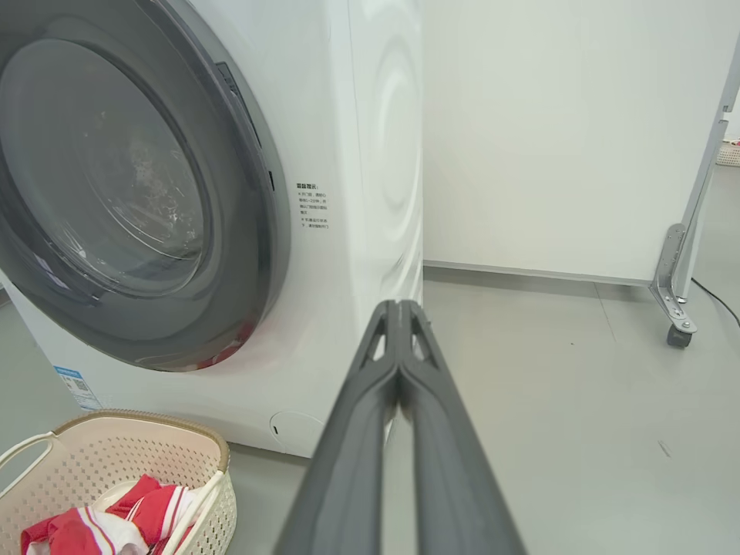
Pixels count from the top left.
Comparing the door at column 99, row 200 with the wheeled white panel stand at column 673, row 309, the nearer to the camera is the door.
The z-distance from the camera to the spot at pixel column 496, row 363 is 0.78 metres.
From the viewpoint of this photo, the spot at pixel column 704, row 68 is 0.65 metres away.
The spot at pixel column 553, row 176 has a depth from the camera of 0.84 metres.
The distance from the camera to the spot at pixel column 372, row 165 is 0.43 metres.
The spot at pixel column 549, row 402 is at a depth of 0.68 metres.
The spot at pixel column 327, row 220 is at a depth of 0.38 metres.
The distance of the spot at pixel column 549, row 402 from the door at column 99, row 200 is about 0.77 metres.
